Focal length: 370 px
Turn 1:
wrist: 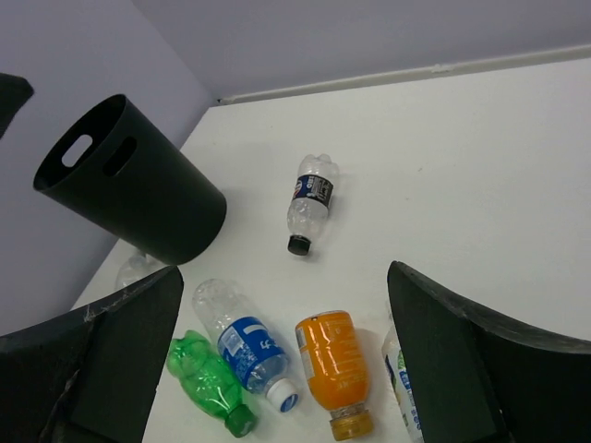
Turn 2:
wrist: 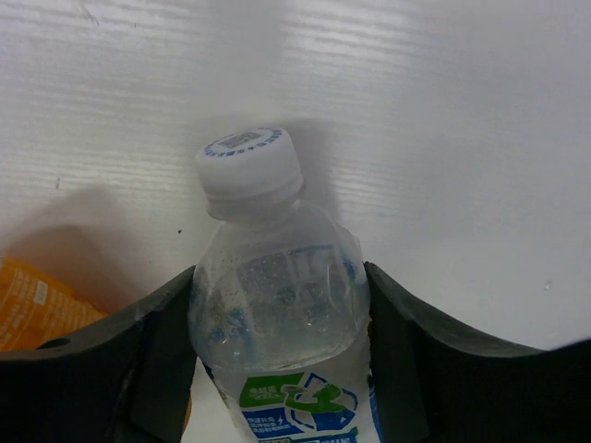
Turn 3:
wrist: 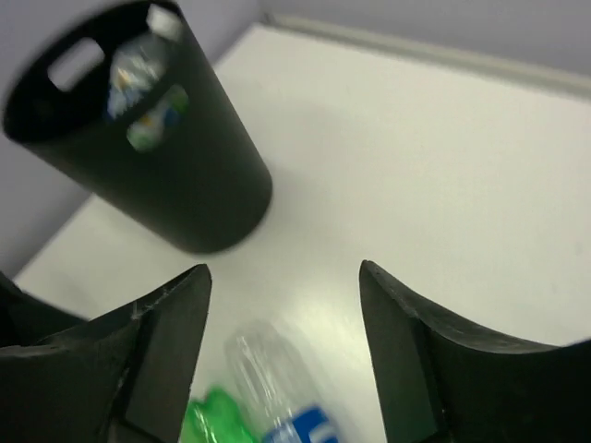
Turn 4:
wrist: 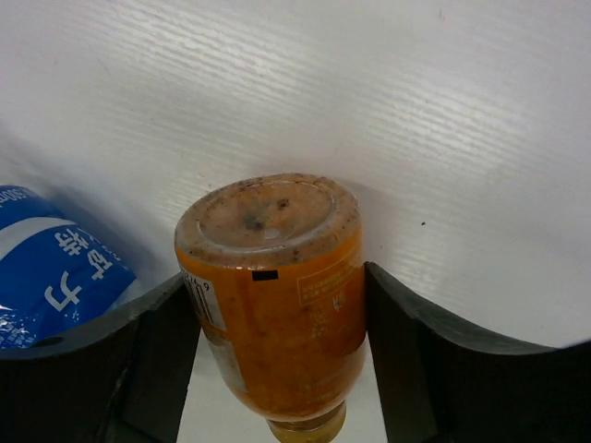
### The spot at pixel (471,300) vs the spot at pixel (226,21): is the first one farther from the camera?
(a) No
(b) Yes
b

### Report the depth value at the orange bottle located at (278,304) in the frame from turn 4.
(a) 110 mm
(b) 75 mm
a

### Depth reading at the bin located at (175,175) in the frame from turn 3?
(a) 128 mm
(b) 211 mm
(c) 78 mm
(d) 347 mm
d

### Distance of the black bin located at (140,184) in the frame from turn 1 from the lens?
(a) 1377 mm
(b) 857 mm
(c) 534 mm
c

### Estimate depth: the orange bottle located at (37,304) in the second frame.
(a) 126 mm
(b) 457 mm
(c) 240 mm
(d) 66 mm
a

